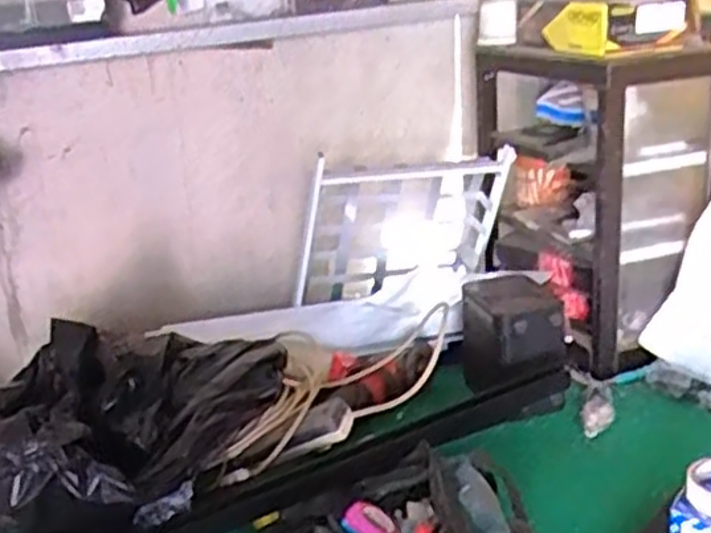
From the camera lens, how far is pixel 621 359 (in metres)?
1.442

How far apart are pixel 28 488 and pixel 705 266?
107.0 cm

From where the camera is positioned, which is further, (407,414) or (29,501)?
(407,414)

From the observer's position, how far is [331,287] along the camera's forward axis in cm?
165.0

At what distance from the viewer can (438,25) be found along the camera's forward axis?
163.7 cm

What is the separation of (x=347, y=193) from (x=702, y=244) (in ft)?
1.970

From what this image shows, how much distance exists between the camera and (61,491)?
3.461 ft

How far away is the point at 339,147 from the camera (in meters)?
1.654

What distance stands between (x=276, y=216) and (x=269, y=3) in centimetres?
39.0

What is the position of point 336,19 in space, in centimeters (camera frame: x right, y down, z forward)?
(-3.5, -45.9, 155.1)

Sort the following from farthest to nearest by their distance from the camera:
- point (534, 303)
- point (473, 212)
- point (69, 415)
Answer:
point (473, 212) > point (534, 303) > point (69, 415)

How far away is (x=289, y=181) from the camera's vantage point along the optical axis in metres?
1.596

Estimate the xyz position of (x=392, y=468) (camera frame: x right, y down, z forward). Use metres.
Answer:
(0.049, 0.272, 1.145)

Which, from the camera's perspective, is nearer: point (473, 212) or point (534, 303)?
point (534, 303)

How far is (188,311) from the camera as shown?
158.4 centimetres

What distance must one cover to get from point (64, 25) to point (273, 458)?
2.485 feet

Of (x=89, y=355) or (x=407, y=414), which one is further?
(x=407, y=414)

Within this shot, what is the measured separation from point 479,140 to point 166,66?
0.636 metres

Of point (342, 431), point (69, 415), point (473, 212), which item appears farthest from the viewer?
point (473, 212)

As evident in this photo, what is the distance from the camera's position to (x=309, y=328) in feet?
4.893

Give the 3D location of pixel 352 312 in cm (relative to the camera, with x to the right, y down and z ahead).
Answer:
(-0.6, 8.3, 151.9)

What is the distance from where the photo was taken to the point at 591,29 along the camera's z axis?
1.342m

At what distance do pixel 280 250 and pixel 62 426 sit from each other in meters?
0.662
